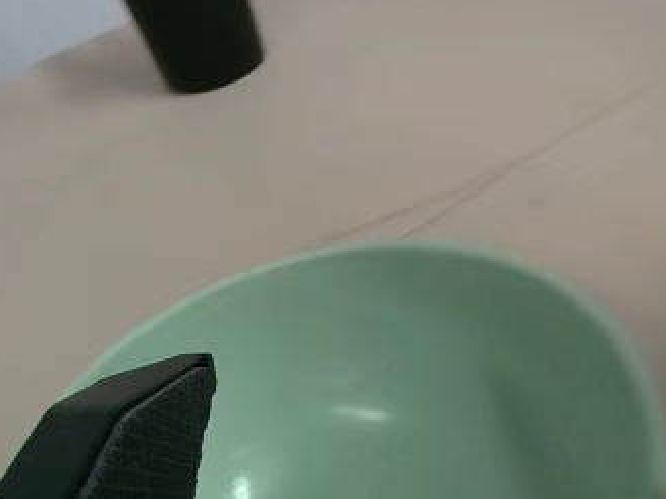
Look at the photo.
**What's the camera's distance to the bowl at [414, 487]?
[1] 14.4 in [2] 4.2 in [3] 26.7 in [4] 7.7 in**
4

**the depth at point [457, 241]?
[1] 16.5 in [2] 24.0 in [3] 7.9 in [4] 11.4 in**
4

**Tell me the distance from the camera to point [251, 497].
[1] 8.1 in [2] 12.5 in**
1

